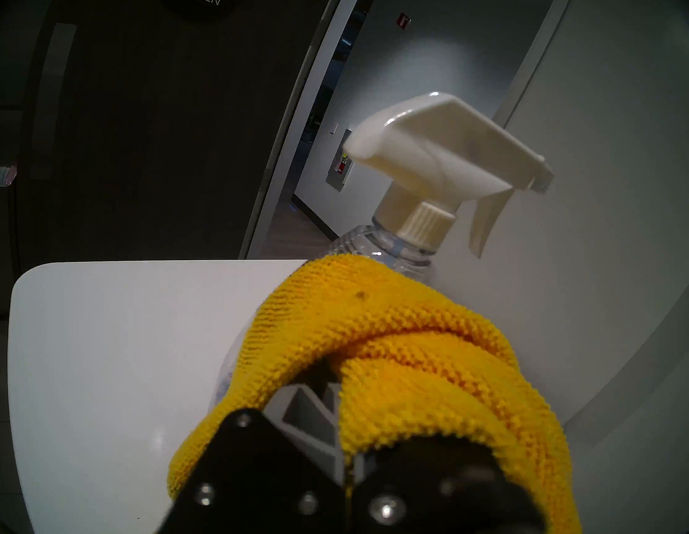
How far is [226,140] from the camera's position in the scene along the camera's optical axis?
3.704 feet

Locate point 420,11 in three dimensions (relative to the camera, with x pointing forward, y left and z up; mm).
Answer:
(2536, -709, 2415)

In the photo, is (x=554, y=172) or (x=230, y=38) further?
(x=230, y=38)

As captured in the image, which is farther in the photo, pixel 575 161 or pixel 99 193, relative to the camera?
pixel 99 193

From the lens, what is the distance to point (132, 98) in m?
0.848

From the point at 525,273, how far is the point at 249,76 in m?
1.101

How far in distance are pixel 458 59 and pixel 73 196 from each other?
2706 mm

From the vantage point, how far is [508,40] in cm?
192.6

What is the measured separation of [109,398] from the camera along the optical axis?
210 mm

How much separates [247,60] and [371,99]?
232.6 centimetres

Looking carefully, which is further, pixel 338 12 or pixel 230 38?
pixel 338 12

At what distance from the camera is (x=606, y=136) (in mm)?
435

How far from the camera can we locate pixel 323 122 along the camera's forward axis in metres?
3.623

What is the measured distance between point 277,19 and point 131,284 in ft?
3.634

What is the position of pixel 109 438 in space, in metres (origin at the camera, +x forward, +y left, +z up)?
(0.185, 0.173, -0.124)

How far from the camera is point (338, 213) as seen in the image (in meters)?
3.349

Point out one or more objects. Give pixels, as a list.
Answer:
- clear spray bottle (439, 159)

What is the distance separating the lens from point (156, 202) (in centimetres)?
109.3
